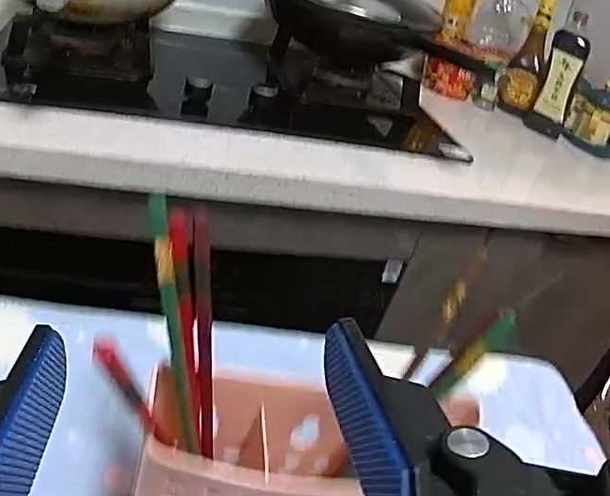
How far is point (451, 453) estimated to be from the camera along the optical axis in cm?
8.3

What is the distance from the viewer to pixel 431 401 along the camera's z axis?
0.100m

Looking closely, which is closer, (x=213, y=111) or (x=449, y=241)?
(x=213, y=111)

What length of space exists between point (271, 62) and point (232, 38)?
0.166 meters

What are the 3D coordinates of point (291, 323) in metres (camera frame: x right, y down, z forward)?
(-0.017, 0.111, 0.845)

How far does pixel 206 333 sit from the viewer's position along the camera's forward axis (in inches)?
10.72

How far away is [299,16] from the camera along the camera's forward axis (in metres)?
0.834

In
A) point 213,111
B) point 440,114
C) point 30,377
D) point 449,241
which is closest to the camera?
point 30,377

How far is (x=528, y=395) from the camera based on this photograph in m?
0.552

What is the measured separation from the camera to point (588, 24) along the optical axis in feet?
4.014

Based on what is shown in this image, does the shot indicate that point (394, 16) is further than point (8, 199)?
Yes

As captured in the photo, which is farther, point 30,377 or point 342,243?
point 342,243

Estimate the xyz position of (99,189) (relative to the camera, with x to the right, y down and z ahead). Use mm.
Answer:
(-235, -65, 631)

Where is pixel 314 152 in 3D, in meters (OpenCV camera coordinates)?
(0.013, -0.123, 0.741)

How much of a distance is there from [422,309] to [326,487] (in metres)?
0.666

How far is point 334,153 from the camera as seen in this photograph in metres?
0.758

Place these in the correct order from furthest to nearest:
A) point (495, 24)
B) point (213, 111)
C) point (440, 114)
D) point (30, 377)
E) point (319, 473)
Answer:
point (495, 24) → point (440, 114) → point (213, 111) → point (319, 473) → point (30, 377)

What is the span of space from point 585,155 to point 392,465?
118.9cm

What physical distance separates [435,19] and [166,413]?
815mm

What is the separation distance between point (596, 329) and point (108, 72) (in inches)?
40.90

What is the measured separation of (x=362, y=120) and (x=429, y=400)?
2.647ft

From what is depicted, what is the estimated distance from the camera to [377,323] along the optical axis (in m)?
0.888

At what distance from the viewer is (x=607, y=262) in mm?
958
